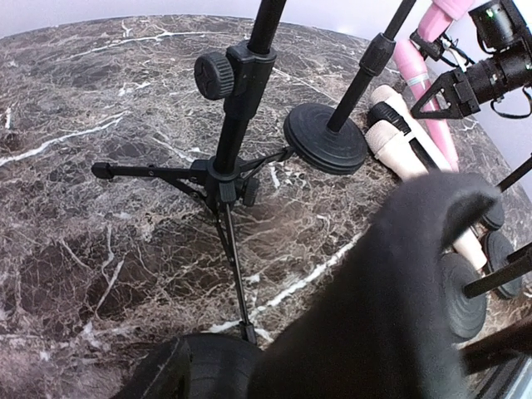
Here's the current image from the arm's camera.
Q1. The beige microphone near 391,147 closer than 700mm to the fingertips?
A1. Yes.

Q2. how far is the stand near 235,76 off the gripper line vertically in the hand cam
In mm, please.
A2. 89 up

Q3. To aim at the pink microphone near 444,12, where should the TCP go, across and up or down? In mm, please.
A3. 154 right and 165 up

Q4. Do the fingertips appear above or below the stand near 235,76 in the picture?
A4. Below.

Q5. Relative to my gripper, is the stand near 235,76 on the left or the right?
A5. left

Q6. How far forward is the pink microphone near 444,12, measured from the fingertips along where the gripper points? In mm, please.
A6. 158

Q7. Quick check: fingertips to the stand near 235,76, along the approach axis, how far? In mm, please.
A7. 66

